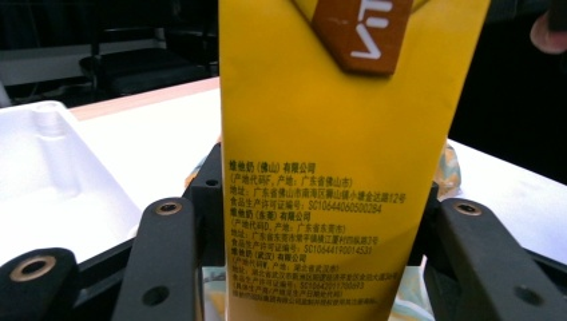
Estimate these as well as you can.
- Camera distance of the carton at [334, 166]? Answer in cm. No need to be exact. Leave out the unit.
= 6
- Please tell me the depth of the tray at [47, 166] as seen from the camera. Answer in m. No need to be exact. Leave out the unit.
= 0.25
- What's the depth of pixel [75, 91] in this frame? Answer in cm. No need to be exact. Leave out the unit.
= 175
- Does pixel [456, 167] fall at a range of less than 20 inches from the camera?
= yep
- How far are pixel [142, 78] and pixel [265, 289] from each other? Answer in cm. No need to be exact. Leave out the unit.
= 115
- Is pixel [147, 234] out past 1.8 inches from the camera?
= yep
